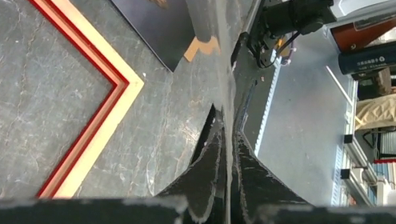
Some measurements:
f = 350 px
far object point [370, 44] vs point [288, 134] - Point [370, 44]
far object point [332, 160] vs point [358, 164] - Point [358, 164]
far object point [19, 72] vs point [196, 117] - Point [196, 117]
